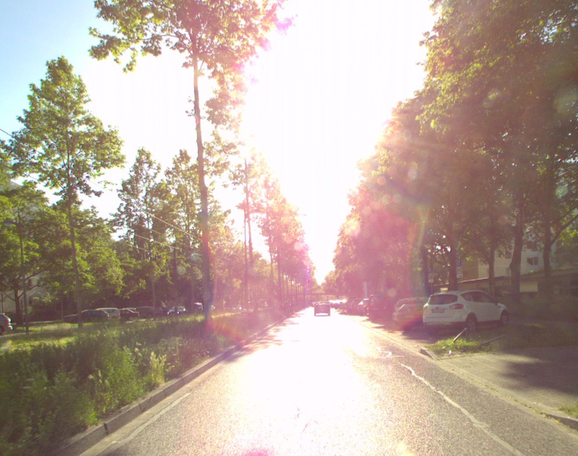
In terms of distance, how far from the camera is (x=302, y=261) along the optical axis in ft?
248

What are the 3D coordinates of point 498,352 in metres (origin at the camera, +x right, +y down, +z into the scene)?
(5.25, 3.07, 10.27)

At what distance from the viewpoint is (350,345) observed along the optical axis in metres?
14.2

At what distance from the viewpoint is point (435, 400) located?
6.10 m

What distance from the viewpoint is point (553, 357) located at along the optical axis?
8925 mm

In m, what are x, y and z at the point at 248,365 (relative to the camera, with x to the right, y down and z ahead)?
(-0.96, 3.23, 9.90)

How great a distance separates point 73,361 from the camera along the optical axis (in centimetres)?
660

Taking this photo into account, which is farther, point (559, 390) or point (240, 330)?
point (240, 330)

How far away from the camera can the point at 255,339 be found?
17.5m

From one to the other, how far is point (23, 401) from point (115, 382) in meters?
1.64

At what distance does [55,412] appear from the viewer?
15.1ft

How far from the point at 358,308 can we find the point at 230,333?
1013 inches

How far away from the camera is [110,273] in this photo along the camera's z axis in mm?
57737

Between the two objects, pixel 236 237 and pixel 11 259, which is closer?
pixel 11 259

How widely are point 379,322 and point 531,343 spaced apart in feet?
52.5

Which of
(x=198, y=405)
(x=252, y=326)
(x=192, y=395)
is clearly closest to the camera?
(x=198, y=405)

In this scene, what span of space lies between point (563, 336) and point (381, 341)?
5.65 metres

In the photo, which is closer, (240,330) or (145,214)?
(240,330)

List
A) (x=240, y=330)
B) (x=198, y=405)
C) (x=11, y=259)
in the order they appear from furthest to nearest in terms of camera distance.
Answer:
(x=11, y=259), (x=240, y=330), (x=198, y=405)

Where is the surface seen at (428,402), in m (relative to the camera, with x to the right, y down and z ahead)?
(2.09, 2.57, 6.09)

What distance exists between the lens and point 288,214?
38929mm

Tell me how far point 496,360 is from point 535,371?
1.49 metres

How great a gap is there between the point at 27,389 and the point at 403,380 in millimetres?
6005
